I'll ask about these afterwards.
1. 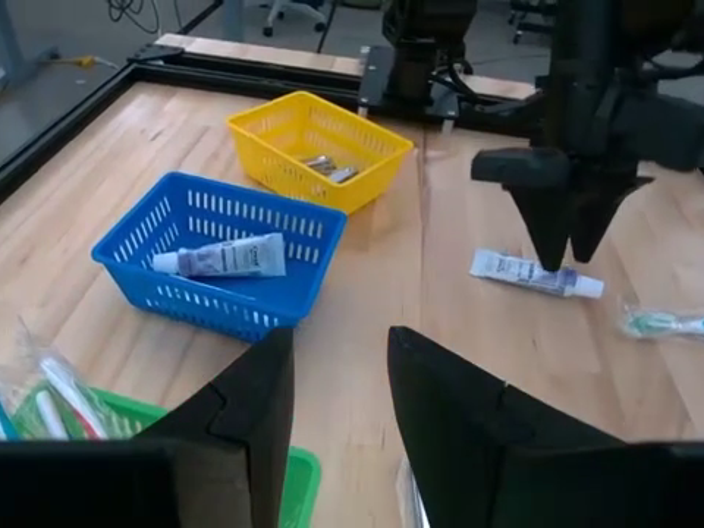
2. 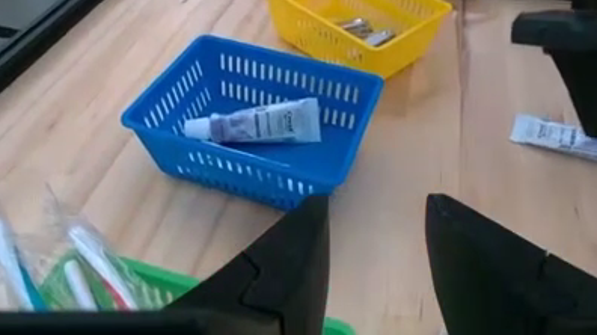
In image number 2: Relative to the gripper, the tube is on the right.
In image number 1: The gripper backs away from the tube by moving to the left.
